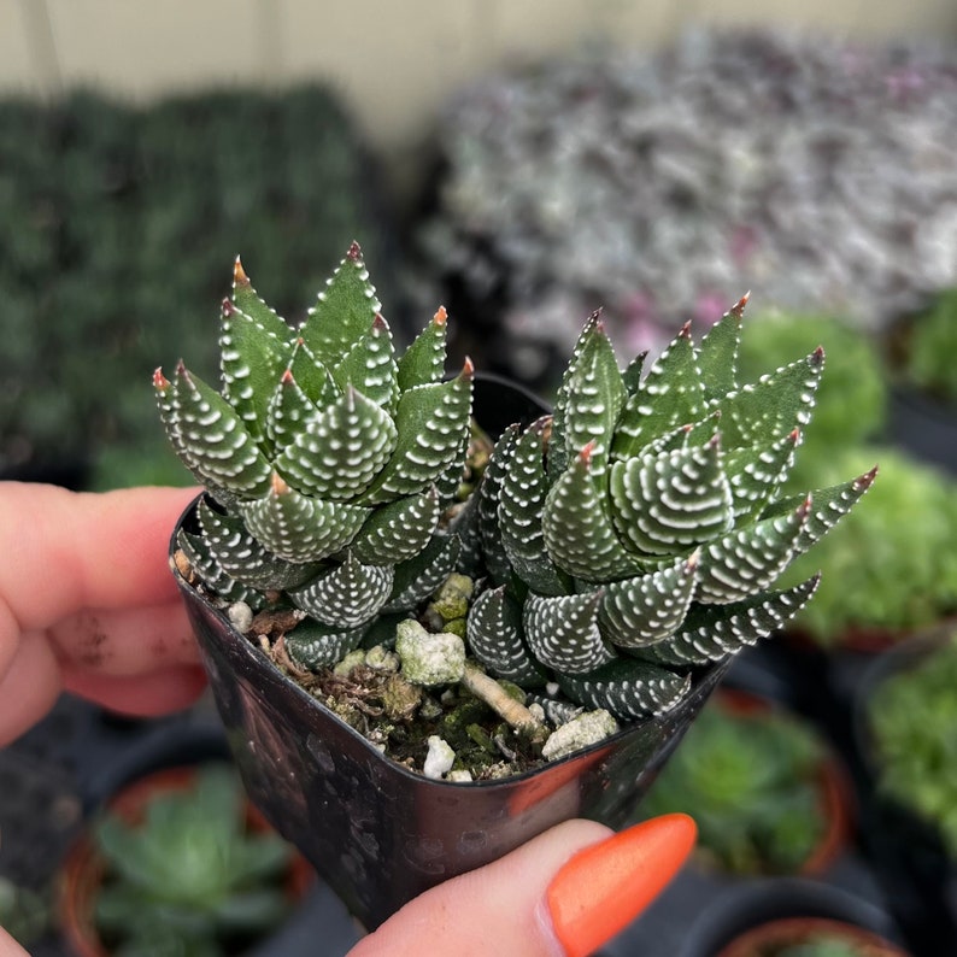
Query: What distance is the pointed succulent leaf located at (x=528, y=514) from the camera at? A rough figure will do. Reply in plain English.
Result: It's about 19 centimetres away.
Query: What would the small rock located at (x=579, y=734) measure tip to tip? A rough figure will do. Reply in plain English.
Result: Around 1 centimetre, longest side.
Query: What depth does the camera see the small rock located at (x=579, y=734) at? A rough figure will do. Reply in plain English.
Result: 19 centimetres.
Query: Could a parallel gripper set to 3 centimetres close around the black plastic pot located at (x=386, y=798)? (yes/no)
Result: no
